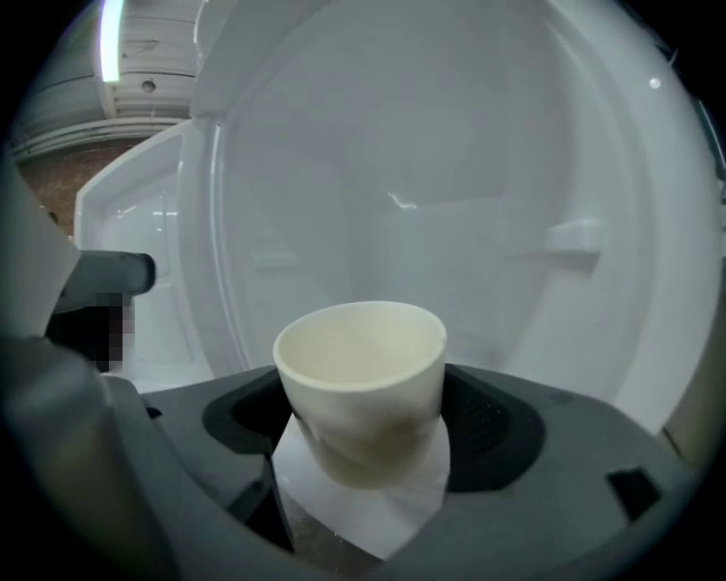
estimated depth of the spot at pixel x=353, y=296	23.9 centimetres.
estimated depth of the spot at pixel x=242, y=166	12.2 centimetres.
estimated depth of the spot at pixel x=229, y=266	13.4 centimetres.
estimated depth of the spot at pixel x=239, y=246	13.8 centimetres.
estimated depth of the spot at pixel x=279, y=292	17.1 centimetres.
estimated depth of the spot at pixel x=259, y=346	16.1 centimetres.
